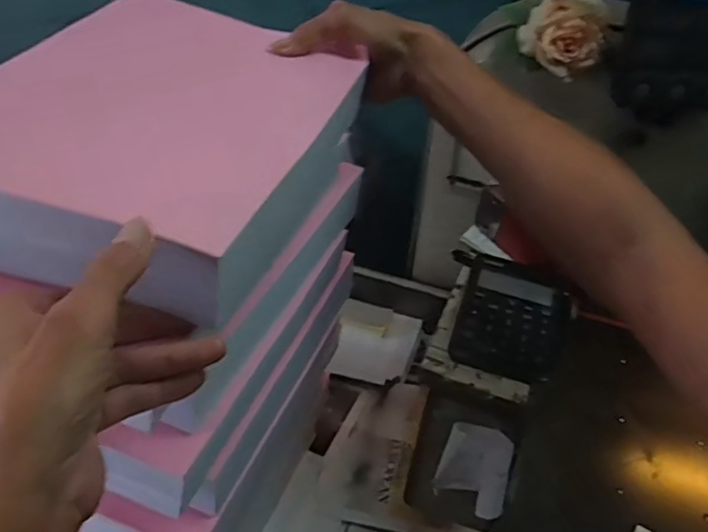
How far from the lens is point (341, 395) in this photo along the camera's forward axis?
88.9cm

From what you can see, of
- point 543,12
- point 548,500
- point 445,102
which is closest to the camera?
point 445,102

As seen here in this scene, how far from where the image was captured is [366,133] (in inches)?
58.27

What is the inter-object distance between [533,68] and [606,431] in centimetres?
55.7

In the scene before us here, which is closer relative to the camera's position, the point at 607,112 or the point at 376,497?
the point at 607,112

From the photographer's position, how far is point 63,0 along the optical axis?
105.2 centimetres

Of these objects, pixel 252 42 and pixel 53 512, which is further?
pixel 252 42

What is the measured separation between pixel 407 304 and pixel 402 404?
0.173 meters

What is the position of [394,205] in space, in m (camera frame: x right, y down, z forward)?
(0.109, -0.160, 1.560)

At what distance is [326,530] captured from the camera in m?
0.757

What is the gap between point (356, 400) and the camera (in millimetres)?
882

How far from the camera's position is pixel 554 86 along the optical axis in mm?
686

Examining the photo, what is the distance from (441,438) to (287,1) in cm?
93.4

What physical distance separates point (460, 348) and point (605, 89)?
0.337 metres

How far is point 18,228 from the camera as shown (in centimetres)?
32.3

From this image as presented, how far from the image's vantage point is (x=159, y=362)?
1.019 ft

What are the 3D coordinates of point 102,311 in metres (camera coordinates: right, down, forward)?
(-0.103, 0.018, 0.254)

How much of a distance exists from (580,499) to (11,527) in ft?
2.672

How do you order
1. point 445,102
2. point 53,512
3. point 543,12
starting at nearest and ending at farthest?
point 53,512, point 445,102, point 543,12

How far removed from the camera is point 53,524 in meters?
0.233

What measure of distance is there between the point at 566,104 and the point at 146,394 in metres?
0.587

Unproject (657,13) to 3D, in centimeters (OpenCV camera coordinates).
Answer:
(30.3, -25.2, 56.3)

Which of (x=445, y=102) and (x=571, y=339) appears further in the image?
(x=571, y=339)
